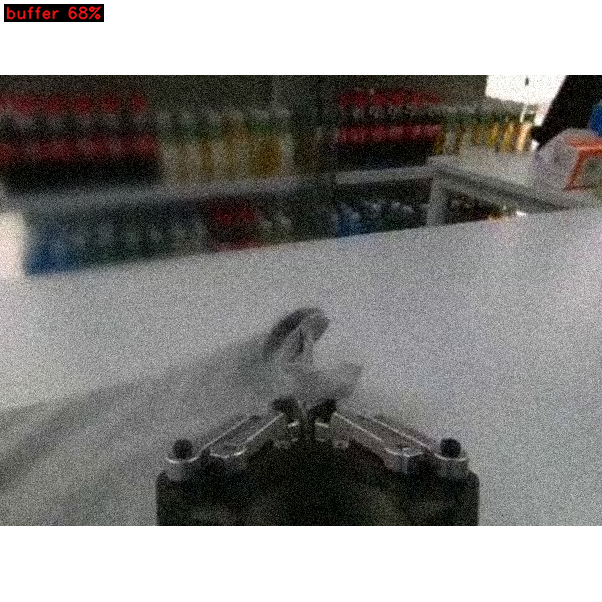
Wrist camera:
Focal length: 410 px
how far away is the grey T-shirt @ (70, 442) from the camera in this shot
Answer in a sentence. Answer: The z-distance from the camera to the grey T-shirt @ (70, 442) is 10.3 inches.
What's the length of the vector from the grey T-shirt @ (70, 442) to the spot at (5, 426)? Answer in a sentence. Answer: The distance of the grey T-shirt @ (70, 442) from the spot at (5, 426) is about 2.1 inches.
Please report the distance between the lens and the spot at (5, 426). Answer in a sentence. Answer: The range from the camera to the spot at (5, 426) is 10.6 inches.
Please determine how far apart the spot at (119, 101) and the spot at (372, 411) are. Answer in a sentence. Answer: The spot at (119, 101) and the spot at (372, 411) sit about 52.9 inches from each other.
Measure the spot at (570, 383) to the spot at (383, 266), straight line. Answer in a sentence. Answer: A straight line from the spot at (570, 383) to the spot at (383, 266) would be 10.0 inches long.
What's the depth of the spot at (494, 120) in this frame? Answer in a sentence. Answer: The spot at (494, 120) has a depth from the camera of 60.1 inches.
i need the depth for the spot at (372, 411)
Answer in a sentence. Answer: From the look of it, the spot at (372, 411) is 11.8 inches from the camera.
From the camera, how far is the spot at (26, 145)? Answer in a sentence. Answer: The depth at the spot at (26, 145) is 40.9 inches.
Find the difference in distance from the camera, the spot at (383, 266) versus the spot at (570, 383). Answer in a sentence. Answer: Relative to the camera, the spot at (383, 266) is deeper than the spot at (570, 383) by 7.8 inches.
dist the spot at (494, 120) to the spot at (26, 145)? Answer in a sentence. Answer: The straight-line distance between the spot at (494, 120) and the spot at (26, 145) is 60.8 inches.
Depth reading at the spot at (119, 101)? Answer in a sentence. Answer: Looking through the camera, the spot at (119, 101) is about 49.2 inches away.
